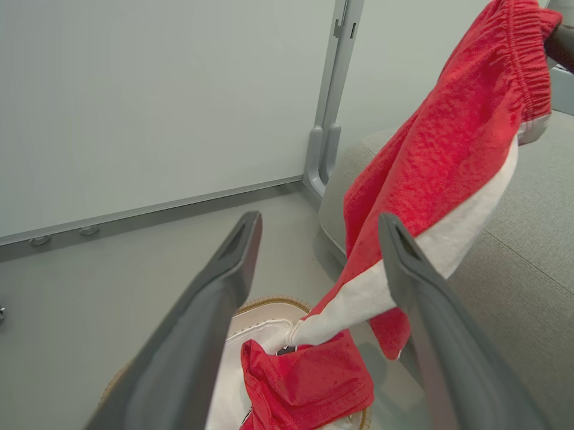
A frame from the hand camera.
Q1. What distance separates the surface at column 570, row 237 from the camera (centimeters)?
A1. 34.5 cm

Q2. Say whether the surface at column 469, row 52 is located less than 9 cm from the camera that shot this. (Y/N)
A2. N

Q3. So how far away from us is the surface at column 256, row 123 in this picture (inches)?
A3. 28.6 in

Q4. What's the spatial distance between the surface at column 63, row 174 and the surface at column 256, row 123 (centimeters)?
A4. 41.5 cm

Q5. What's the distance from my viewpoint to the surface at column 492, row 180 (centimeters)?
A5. 16.0 cm

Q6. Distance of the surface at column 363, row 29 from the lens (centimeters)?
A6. 71.3 cm

